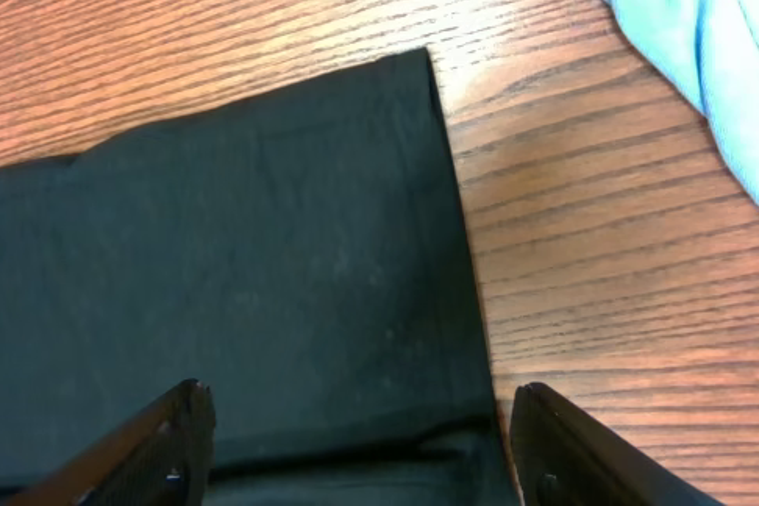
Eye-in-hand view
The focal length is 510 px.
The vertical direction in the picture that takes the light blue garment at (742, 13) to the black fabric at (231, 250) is down.
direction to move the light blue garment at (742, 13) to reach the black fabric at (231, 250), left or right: left
